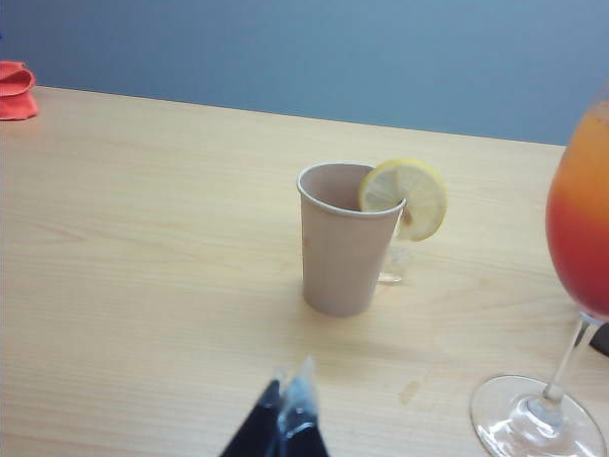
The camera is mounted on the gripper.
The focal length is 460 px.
(1) Looking at the image, is the lemon slice at (399, 179) situated on the gripper's left or right?
Solution: Right.
